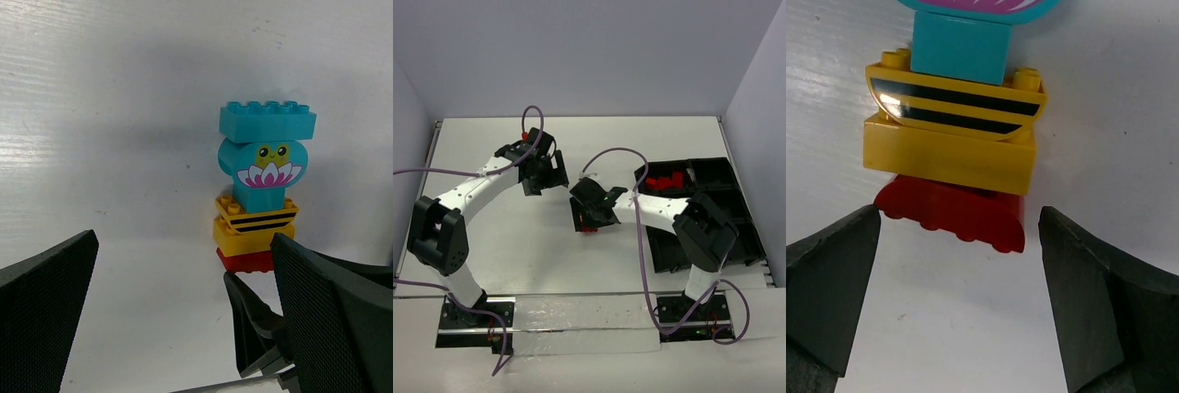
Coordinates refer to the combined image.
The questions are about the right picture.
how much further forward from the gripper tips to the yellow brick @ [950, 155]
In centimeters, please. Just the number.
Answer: 0.8
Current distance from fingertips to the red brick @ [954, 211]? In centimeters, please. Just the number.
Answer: 0.9
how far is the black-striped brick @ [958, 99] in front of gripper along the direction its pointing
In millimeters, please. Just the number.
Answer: 17
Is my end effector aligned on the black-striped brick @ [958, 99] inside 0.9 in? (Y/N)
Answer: N
